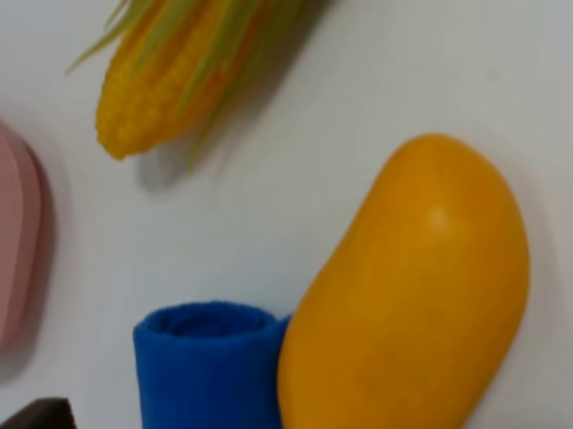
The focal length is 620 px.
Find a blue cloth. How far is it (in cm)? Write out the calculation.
Pixel: (207, 357)
Edges: (140, 409), (276, 396)
Apparent span = √((276 − 140)² + (409 − 396)²) = 137 px
Real span ≈ 4.8 cm
Distance = focal length × real span ÷ apparent span = 620 × 4.8 ÷ 137 = 21.7 cm
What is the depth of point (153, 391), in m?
0.215
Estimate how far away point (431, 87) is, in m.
0.223
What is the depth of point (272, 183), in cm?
25.4
